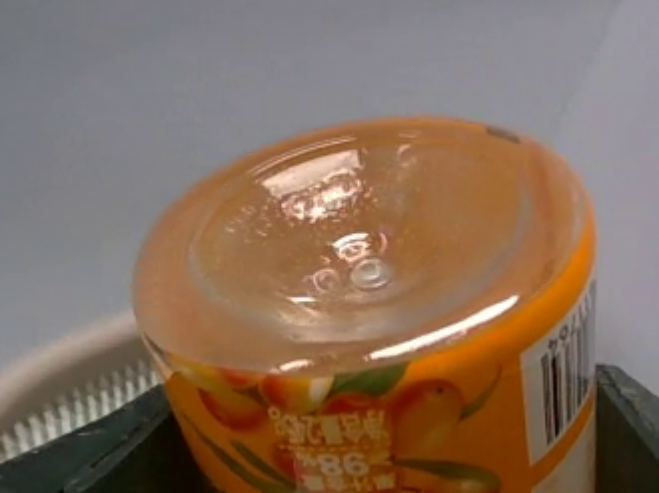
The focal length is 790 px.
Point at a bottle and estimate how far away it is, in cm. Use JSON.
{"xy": [366, 298], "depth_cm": 10.2}
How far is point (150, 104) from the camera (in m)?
0.46
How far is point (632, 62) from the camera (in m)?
0.68
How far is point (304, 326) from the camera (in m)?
0.10
